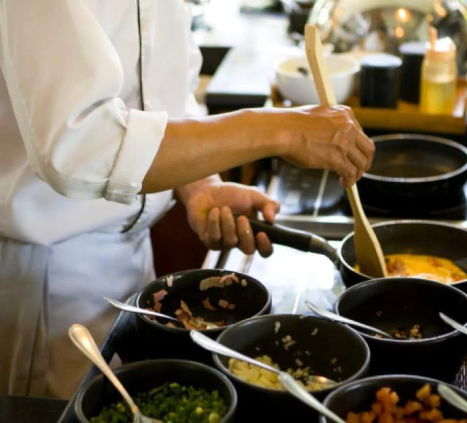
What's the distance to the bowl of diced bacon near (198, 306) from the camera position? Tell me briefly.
1.33 m from the camera.
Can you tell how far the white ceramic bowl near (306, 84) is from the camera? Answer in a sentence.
That's 1.93 m.
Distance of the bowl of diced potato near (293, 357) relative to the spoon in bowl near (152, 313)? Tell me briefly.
0.15 m
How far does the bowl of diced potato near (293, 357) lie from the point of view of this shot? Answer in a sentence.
The camera is 1.22 m from the bowl of diced potato near (293, 357).
